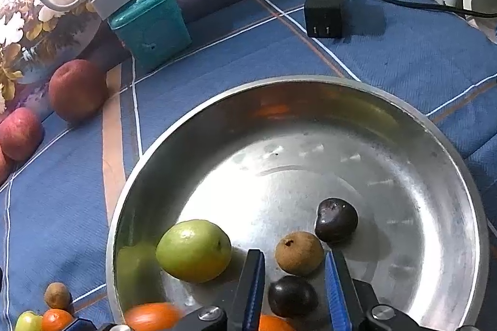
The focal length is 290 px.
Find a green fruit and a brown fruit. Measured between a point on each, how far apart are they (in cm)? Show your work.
Green fruit: pixel (193, 250), depth ≈ 15.3 cm
Brown fruit: pixel (299, 252), depth ≈ 15.7 cm
Gap across the image ≈ 5.8 cm
Depth gap = 15.7 − 15.3 = 0.4 cm
Total distance = √(gap across the image² + depth gap²) = √(5.8² + 0.4²) = 5.8 cm
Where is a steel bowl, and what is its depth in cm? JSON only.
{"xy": [461, 170], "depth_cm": 15.3}
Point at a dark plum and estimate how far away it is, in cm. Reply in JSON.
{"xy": [292, 297], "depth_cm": 14.9}
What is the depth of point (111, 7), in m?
0.239
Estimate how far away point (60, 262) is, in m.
0.199
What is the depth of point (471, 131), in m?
0.202
